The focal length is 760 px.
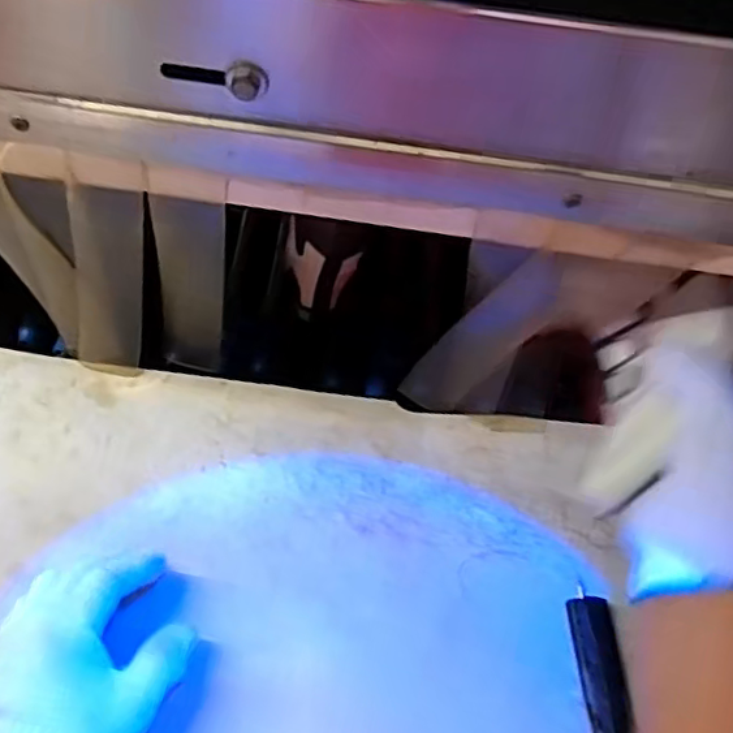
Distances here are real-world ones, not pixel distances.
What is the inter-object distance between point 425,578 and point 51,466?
289 millimetres

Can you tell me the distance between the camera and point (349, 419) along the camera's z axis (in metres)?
0.604

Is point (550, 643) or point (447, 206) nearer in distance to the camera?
point (447, 206)

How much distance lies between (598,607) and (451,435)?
0.534 feet

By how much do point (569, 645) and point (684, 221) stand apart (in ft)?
0.936

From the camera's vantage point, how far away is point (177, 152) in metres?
0.434

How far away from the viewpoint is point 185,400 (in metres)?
0.590

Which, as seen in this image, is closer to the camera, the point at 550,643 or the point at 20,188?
the point at 20,188

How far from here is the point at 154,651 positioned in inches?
17.49

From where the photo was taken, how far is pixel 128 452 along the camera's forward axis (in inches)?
21.93

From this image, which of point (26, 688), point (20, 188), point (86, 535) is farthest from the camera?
point (86, 535)

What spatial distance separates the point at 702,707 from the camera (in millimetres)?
397

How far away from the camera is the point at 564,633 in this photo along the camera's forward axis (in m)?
0.529

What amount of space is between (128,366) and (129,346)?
2.4cm

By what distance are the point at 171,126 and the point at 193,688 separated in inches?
13.89

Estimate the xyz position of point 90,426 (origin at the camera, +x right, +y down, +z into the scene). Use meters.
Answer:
(-0.217, 0.047, 0.568)

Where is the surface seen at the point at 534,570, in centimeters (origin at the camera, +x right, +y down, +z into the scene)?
(11.9, 15.1, 55.6)

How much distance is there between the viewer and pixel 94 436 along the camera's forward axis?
562 mm

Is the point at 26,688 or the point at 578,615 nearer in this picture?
the point at 26,688

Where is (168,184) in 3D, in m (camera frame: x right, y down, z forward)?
(-0.121, -0.107, 0.451)

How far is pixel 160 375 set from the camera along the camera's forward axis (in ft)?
1.987

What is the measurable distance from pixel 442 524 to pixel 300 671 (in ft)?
0.494

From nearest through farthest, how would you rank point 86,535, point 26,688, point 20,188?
point 26,688, point 20,188, point 86,535
